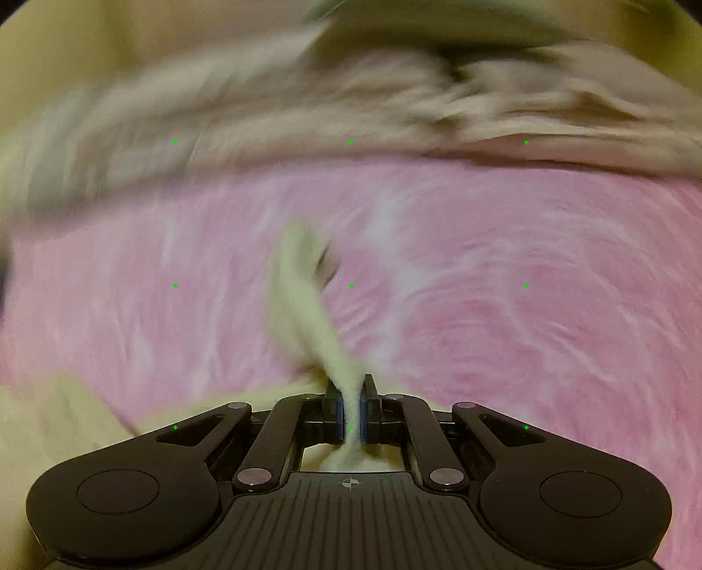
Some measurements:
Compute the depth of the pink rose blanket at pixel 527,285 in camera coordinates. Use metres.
0.233
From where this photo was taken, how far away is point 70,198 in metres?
0.452
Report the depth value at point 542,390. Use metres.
0.182
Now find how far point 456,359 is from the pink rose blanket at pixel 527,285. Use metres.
0.094
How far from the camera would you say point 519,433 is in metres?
0.070
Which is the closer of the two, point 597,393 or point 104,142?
point 597,393
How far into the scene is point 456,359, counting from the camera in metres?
0.209
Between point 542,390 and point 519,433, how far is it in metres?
0.148
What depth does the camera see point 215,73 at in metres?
0.384
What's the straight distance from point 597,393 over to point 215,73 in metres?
0.595
